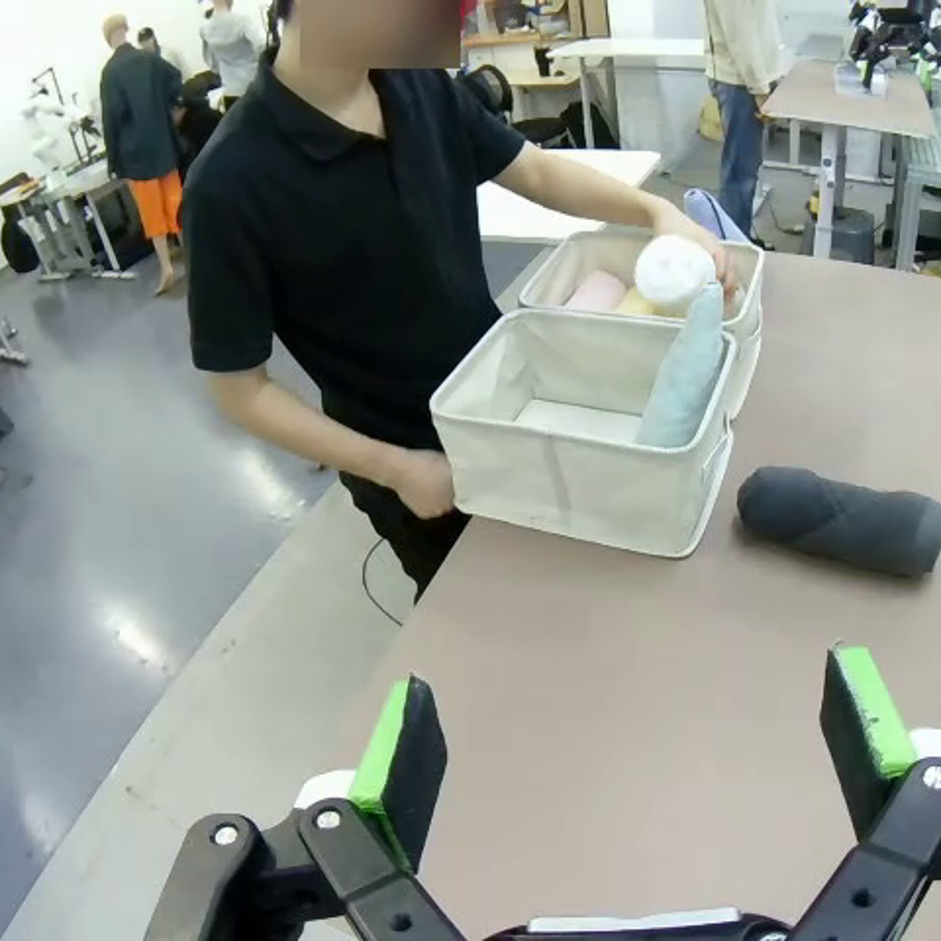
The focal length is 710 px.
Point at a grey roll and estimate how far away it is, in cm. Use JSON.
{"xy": [875, 530], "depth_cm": 62.9}
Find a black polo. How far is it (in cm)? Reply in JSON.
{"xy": [334, 236], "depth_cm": 72.3}
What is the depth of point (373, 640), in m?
1.74
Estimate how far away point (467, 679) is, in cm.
63.3
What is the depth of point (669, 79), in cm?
349.7
